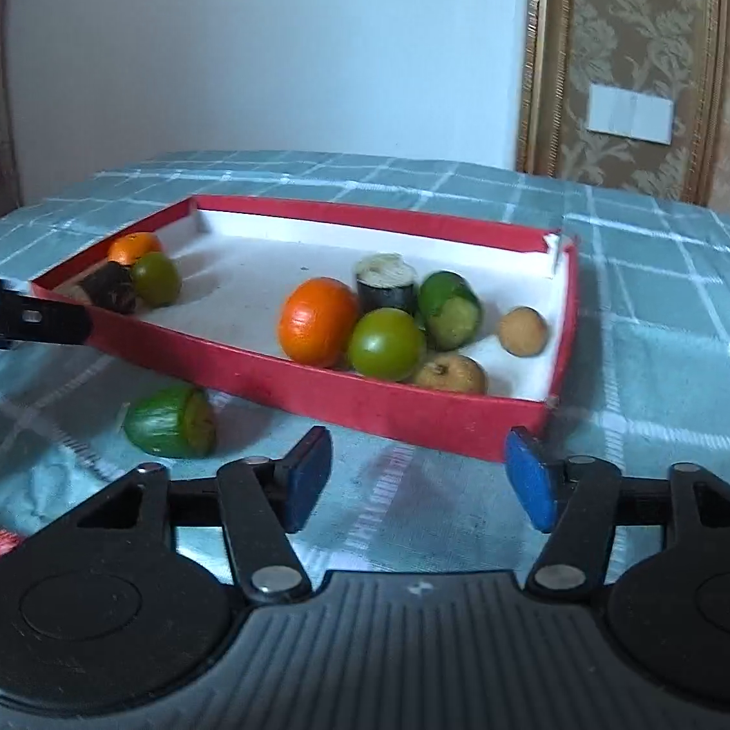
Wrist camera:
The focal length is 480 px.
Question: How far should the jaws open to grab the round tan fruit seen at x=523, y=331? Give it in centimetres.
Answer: 2.7 cm wide.

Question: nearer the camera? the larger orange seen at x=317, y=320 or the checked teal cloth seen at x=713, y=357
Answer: Closer: the larger orange

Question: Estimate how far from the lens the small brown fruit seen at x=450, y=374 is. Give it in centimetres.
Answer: 19.8 cm or so.

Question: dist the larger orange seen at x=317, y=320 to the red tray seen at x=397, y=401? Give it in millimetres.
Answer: That's roughly 59 mm.

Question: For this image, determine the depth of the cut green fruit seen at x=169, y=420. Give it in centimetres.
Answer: Somewhere near 16.5 cm.

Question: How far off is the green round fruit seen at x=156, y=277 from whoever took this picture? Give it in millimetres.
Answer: The depth is 267 mm.

